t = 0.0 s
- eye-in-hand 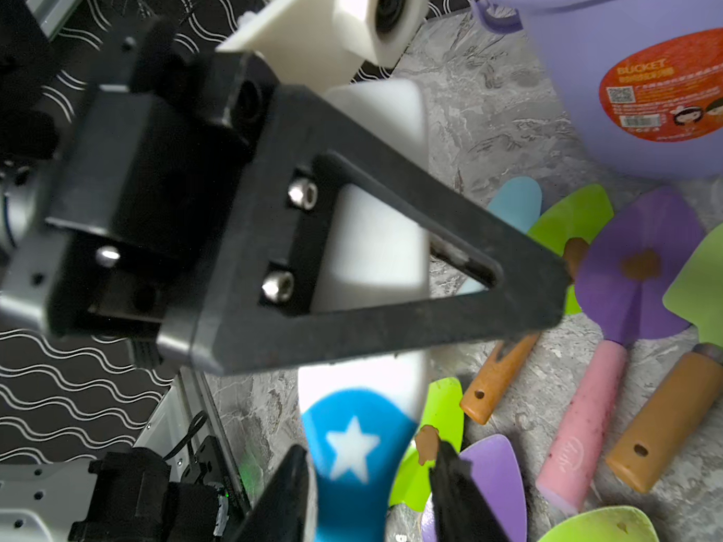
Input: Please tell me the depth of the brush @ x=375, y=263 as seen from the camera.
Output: about 9 cm
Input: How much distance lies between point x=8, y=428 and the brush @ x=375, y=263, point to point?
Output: about 71 cm
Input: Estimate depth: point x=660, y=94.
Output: about 19 cm
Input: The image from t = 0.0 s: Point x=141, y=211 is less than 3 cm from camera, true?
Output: no
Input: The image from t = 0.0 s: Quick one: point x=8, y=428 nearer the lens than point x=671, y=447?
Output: no
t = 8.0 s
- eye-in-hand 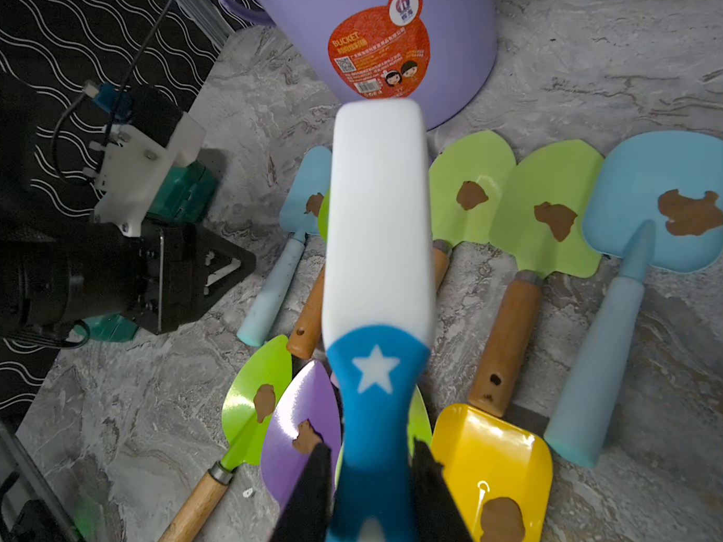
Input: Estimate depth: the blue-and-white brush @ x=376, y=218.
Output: about 10 cm
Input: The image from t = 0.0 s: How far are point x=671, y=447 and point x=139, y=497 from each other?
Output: about 42 cm
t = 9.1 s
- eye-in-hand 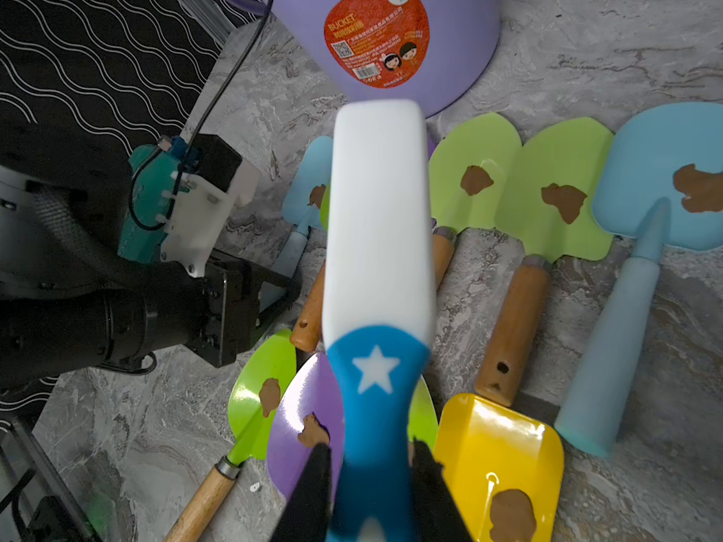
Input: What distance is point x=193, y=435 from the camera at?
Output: about 35 cm
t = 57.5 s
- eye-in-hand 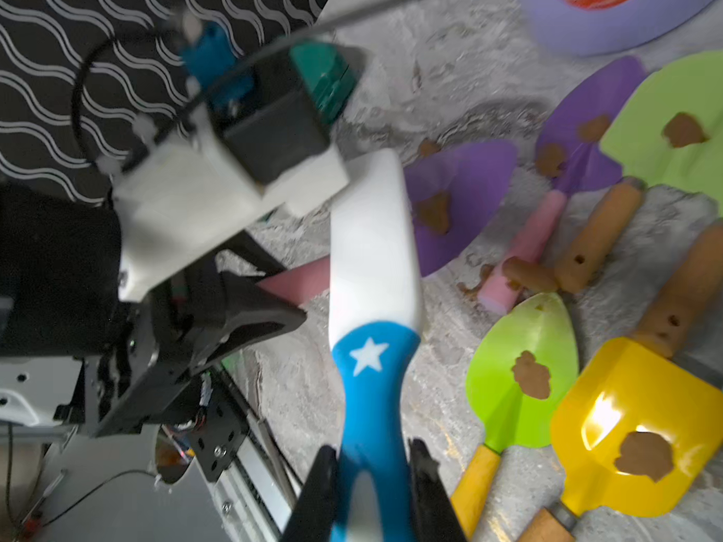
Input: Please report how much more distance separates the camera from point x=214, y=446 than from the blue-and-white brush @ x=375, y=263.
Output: about 27 cm
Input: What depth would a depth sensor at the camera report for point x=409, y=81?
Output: about 42 cm
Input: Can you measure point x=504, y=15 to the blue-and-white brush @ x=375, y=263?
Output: about 38 cm
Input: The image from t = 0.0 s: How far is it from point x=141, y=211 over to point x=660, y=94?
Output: about 26 cm
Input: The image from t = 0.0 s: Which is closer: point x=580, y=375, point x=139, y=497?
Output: point x=580, y=375
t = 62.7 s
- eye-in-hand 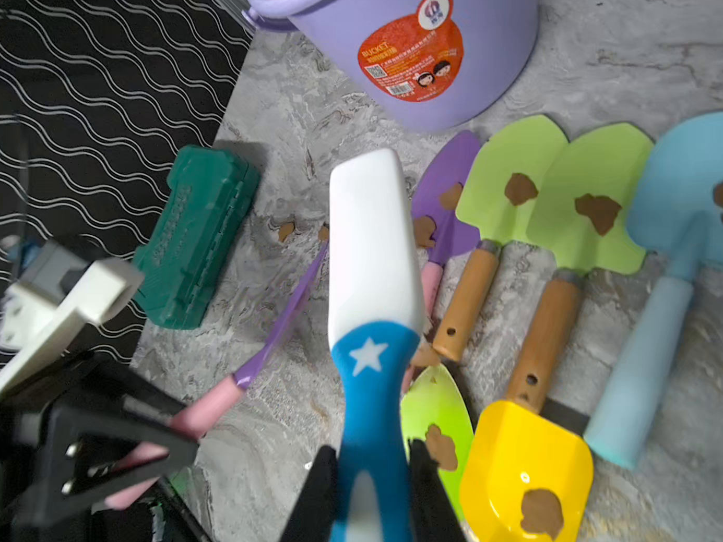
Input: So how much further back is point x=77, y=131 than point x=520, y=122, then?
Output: about 27 cm
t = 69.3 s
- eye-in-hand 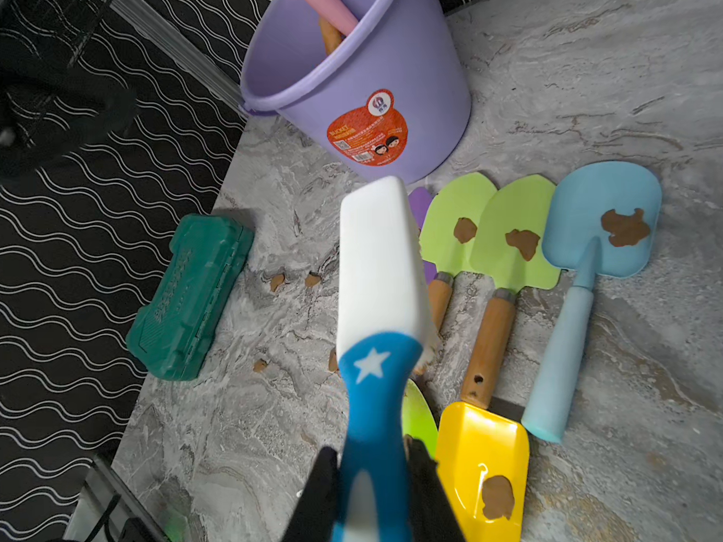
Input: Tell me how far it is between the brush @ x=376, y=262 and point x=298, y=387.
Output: about 31 cm
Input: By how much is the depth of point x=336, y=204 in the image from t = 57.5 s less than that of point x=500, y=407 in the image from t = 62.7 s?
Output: 8 cm
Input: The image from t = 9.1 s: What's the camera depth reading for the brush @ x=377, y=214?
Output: about 10 cm
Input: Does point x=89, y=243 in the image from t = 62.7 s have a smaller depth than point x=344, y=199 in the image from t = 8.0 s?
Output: no
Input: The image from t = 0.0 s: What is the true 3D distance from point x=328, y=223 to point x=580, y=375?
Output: about 24 cm
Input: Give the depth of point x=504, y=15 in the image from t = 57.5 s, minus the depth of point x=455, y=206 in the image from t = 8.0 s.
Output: 9 cm
